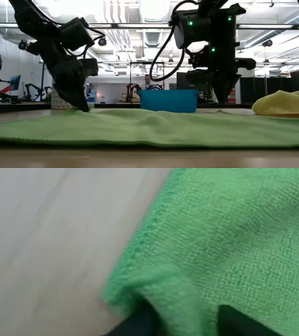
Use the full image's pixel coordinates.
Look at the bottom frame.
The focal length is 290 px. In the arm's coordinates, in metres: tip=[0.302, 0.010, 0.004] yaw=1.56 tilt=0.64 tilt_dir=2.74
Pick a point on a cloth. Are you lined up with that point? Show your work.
Cloth: pixel (179, 312)
Where the gripper would land if it went straight down: (186, 316)
Offset right in the image ≈ -0.007 m
Offset up in the image ≈ 0.000 m
Image right, in the arm's axes = (cos(yaw), sin(yaw)) = (cos(1.56), sin(1.56)) = (0.011, 1.000)
Image up, in the arm's axes = (-sin(yaw), cos(yaw)) = (-1.000, 0.011)
Move = offset right × image right + offset up × image up = -0.007 × (0.011, 1.000) + 0.000 × (-1.000, 0.011) = (0.000, -0.007) m
New position = tip + move = (0.302, 0.010) + (0.000, -0.007) = (0.302, 0.003) m
Length of the move = √(0.000² + (-0.007)²) = 0.007 m
Lined up (within 0.02 m)? 0.007 < 0.02, so yes
